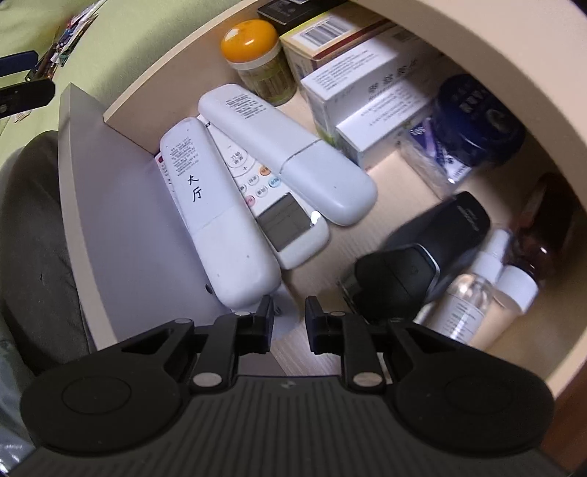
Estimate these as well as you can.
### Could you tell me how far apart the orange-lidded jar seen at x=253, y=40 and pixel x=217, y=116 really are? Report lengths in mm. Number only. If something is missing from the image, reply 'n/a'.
72

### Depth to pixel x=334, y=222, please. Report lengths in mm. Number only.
188

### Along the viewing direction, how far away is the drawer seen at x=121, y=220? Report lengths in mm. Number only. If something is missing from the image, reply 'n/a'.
141

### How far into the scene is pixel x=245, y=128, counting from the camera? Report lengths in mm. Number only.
200

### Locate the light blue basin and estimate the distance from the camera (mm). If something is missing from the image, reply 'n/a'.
n/a

